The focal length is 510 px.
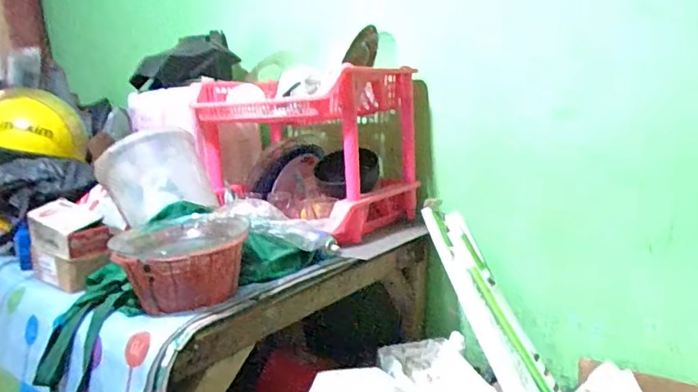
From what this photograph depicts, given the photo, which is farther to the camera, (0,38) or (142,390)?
(0,38)

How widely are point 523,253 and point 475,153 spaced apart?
237mm

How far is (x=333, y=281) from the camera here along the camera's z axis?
3.139ft

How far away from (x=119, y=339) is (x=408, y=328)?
0.693 m

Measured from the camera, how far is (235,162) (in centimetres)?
127.3

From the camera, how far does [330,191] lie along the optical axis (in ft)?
3.841

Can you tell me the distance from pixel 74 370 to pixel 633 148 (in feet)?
3.294

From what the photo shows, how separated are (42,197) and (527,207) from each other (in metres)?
0.941

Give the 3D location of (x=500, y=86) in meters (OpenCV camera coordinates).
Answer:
(0.318, -0.229, 1.069)

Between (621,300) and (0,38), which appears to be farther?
(0,38)

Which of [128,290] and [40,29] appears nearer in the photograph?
[128,290]

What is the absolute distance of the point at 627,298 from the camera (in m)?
0.992

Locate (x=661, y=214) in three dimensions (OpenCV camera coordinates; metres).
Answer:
(0.573, 0.034, 0.935)

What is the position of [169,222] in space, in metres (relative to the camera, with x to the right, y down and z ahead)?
(-0.307, 0.045, 0.873)

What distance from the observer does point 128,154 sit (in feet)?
3.306

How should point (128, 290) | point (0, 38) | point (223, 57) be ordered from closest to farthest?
point (128, 290) → point (223, 57) → point (0, 38)

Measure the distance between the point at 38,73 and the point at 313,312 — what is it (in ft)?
5.036

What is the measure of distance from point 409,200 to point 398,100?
0.755ft

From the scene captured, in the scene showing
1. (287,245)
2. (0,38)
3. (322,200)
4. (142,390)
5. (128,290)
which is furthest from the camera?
(0,38)

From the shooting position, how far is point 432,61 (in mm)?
1141

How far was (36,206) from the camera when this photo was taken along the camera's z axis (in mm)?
978

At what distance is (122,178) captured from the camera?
0.996 m

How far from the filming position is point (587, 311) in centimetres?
104.4
